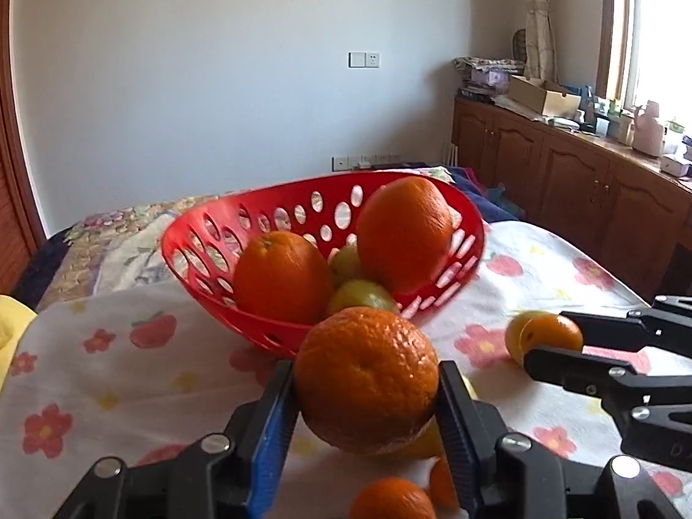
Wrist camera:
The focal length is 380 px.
### In a selfie-style mirrored version of this photo, is the red perforated basket at [203, 242] on the right side?
yes

### Flicking between left and right images of a stereo camera here, which would appear to jump more: the green fruit at [357, 292] or the large orange at [364, 367]?
the large orange

### Taking image rows numbered from the bottom, is the row of the large orange at [364, 367] minus the row of the mandarin at [281, 278] positive or negative?
negative

